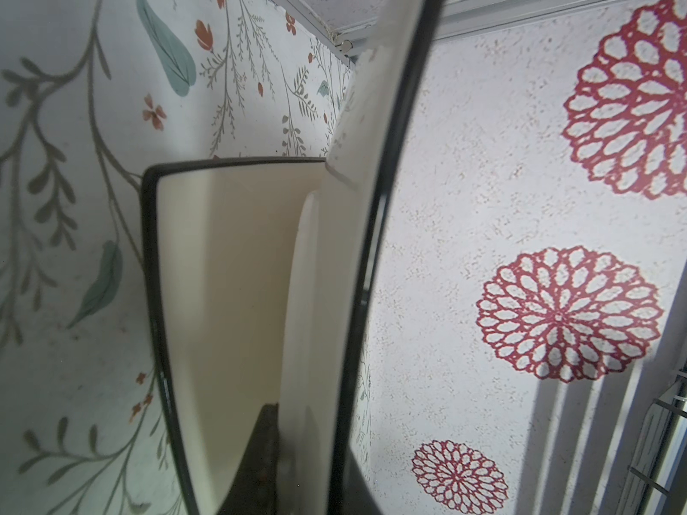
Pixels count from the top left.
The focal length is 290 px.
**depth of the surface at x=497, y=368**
About 54.3 centimeters

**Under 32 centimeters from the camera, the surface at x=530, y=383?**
No

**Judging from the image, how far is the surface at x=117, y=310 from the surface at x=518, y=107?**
About 49.8 centimeters

